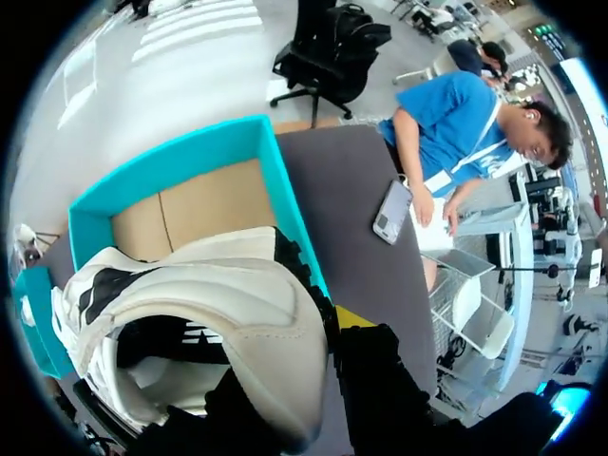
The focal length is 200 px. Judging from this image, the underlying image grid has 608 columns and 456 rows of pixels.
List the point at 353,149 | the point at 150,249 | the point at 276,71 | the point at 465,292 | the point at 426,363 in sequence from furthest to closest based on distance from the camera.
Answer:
the point at 465,292 → the point at 276,71 → the point at 426,363 → the point at 353,149 → the point at 150,249

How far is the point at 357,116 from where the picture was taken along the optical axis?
4.467ft

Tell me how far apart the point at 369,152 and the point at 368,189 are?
9.8cm

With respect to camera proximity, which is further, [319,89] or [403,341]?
[319,89]

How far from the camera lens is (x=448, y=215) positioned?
2.460ft

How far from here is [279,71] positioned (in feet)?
2.58

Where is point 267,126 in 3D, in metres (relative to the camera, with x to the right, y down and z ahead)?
(-0.067, -0.141, 0.231)

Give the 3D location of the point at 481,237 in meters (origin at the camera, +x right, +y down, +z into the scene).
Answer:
(1.980, 0.054, 1.835)

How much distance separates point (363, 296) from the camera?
0.41 m

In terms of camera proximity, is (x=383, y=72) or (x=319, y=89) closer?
(x=319, y=89)

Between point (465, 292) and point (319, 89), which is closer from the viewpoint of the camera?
point (319, 89)

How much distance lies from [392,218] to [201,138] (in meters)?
0.41

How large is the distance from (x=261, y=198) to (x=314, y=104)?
1.08m

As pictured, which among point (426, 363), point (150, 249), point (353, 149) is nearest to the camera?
point (150, 249)

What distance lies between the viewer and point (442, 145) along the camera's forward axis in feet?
1.84

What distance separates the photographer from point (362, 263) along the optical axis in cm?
41.8

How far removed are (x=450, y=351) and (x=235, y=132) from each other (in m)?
2.56

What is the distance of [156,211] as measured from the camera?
0.936 ft

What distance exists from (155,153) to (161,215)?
151 millimetres

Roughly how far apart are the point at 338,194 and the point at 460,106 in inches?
20.94

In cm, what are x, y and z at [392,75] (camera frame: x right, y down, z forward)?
(81.8, -172.9, 156.6)

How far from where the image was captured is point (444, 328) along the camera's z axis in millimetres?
1533

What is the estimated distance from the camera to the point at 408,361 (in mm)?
449
